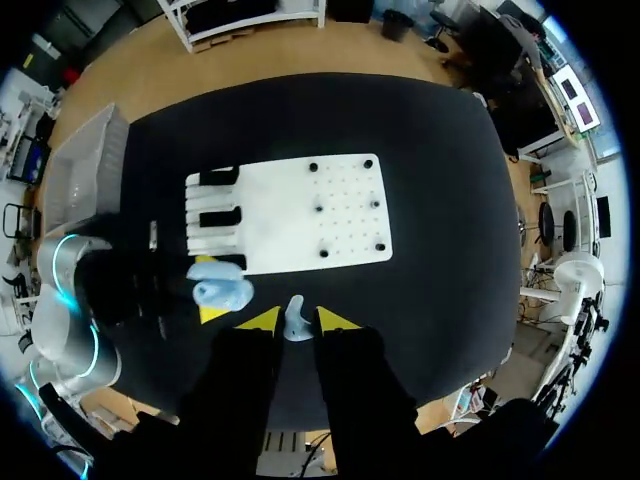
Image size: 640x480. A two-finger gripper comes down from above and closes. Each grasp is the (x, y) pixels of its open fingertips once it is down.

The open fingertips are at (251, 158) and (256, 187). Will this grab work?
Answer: No

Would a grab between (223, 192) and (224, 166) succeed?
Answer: Yes

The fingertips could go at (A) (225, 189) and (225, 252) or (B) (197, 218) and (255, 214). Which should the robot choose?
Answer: B

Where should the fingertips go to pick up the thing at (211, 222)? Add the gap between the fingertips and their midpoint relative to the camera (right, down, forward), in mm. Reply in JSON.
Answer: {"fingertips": [[197, 217], [255, 220]], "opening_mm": 90, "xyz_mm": [-114, -21, 279]}

